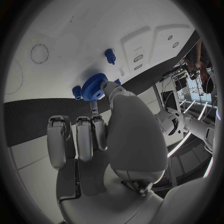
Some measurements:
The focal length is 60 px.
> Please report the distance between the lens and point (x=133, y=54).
Around 4.1 inches.
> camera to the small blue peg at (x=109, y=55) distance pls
Its depth is about 3.4 inches.
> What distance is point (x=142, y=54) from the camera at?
It's about 4.3 inches away.
